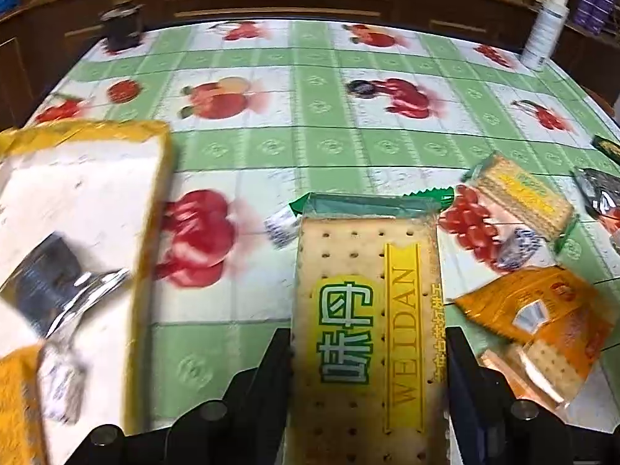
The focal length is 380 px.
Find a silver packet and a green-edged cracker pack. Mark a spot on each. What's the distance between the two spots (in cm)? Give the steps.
Silver packet: at (51, 279), depth ≈ 17.6 cm
Green-edged cracker pack: at (367, 328), depth ≈ 11.0 cm
Gap across the image ≈ 19.4 cm
Depth gap = 17.6 - 11.0 = 6.6 cm
Distance = √(gap across the image² + depth gap²) = √(19.4² + 6.6²) = 20.5 cm
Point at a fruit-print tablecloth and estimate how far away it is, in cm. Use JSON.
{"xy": [323, 110], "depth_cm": 37.2}
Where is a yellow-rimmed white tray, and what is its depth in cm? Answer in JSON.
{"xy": [75, 178], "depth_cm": 25.3}
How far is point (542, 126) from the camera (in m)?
0.45
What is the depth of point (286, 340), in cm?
10.8
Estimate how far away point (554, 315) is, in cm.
21.8
